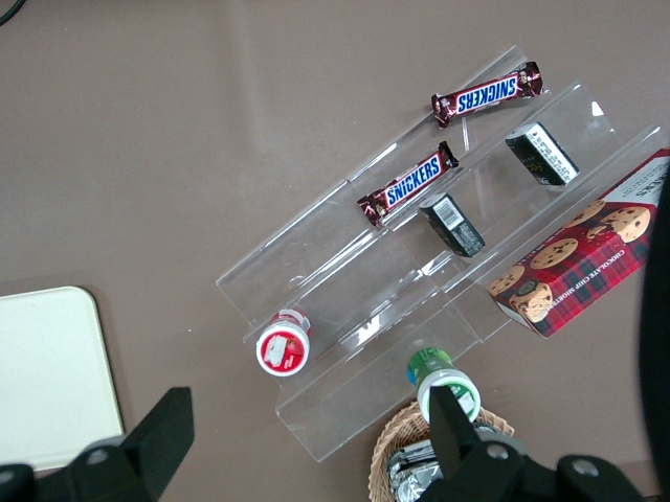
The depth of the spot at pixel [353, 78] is 56 cm.
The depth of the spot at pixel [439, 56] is 56 cm.
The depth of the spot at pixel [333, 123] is 56 cm.
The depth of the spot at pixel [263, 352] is 43 cm.
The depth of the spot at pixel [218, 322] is 58 cm.
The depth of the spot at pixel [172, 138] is 56 cm.
